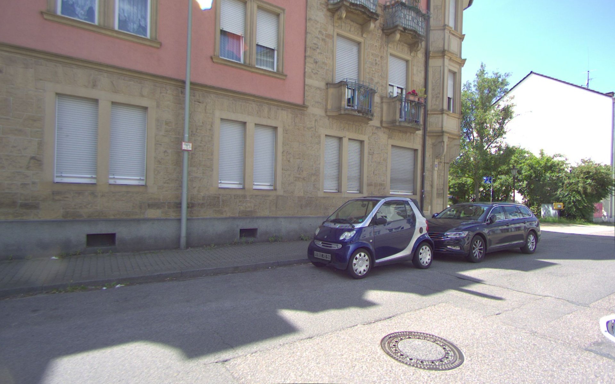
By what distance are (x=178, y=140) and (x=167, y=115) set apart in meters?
0.63

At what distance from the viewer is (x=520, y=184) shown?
26.8m

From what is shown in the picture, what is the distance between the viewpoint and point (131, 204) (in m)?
7.43

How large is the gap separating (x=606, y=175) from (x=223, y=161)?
27262 mm

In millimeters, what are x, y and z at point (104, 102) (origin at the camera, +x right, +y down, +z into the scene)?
(-4635, -2001, 7117)

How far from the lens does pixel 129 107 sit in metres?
7.57

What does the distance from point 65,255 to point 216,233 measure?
10.5ft

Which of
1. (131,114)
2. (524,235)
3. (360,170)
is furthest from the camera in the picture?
(360,170)

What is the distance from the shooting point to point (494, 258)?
8.30 m

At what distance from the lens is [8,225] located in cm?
623

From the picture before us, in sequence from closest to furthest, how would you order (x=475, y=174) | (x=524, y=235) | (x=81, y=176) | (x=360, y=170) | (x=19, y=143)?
(x=19, y=143) < (x=81, y=176) < (x=524, y=235) < (x=360, y=170) < (x=475, y=174)

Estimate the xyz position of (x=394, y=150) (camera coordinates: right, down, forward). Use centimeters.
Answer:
(336, -166, 1253)

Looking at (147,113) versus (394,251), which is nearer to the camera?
(394,251)

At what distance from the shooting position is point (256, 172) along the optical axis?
935 cm

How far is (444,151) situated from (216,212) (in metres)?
10.3

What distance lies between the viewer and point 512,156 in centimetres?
2771

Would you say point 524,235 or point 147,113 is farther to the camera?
point 524,235

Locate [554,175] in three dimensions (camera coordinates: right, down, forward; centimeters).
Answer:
(1896, -138, 2444)

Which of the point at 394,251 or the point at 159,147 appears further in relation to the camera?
the point at 159,147

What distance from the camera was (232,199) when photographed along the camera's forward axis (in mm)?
8745

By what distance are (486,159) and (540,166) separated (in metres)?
5.02

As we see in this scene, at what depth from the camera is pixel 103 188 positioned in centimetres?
714

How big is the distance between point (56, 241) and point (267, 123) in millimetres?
5727
